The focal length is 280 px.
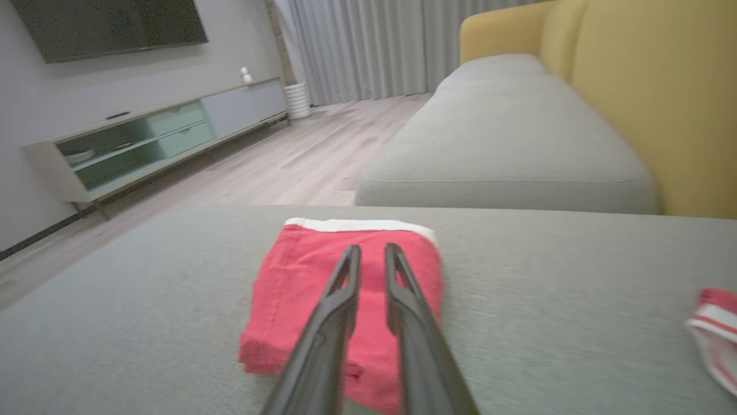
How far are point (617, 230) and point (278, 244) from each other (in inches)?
13.46

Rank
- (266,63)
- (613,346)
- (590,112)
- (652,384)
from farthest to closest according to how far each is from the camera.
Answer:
(266,63), (590,112), (613,346), (652,384)

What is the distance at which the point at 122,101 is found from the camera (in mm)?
1960

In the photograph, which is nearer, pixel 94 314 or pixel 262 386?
pixel 262 386

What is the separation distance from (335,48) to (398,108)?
141.9cm

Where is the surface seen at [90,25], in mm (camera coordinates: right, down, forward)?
(-1789, -1322, 1695)

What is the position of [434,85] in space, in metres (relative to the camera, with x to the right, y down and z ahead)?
(0.800, -1.770, 3.441)

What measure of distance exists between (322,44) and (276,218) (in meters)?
3.952

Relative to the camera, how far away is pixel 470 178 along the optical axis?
537mm

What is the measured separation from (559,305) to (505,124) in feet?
1.928

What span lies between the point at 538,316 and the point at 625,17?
0.926 m

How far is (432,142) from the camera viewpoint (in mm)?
659

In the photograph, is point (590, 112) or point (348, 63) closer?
point (590, 112)

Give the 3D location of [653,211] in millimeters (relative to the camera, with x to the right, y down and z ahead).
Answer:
(472, -32, 452)

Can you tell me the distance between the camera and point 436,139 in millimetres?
671

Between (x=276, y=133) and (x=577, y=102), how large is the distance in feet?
9.013

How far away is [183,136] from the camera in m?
2.078

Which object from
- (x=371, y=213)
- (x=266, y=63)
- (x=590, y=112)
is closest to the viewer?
(x=371, y=213)

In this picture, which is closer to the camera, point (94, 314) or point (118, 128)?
point (94, 314)

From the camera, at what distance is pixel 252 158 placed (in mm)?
2296

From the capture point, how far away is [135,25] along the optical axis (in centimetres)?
192.5

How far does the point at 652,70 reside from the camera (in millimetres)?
528

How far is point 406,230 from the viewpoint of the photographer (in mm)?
257
